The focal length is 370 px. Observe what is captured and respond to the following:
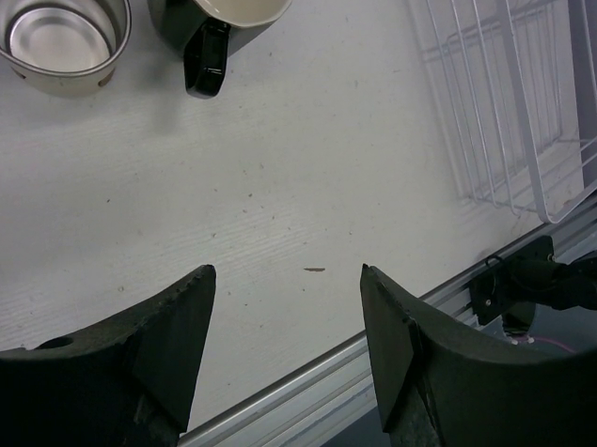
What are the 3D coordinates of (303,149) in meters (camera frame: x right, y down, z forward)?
(0.005, -0.074, 0.368)

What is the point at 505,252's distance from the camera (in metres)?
0.543

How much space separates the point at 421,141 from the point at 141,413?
433mm

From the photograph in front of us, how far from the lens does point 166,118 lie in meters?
0.305

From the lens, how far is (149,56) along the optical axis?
11.62 inches

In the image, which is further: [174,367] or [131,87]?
[131,87]

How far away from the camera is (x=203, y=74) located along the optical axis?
220mm

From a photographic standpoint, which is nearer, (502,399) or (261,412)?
(502,399)

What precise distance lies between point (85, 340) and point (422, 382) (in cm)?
7.1

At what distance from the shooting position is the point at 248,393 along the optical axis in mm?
357

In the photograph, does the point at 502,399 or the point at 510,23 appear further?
the point at 510,23

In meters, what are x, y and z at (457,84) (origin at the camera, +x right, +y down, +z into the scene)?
(0.207, -0.180, 0.471)

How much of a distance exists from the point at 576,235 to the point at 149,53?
0.725m

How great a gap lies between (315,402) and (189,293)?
329mm

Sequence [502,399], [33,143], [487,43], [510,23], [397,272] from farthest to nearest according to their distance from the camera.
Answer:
[487,43]
[397,272]
[510,23]
[33,143]
[502,399]

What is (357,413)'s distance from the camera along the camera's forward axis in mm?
420

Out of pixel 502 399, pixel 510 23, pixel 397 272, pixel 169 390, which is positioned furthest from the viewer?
pixel 397 272

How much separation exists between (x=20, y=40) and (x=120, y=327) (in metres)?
0.275

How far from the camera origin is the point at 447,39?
1.498ft

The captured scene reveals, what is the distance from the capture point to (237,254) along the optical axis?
343 mm

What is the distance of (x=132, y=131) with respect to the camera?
0.293 m

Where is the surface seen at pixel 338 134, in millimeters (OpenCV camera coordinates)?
(43, -94, 388)

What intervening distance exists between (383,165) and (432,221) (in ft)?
0.350
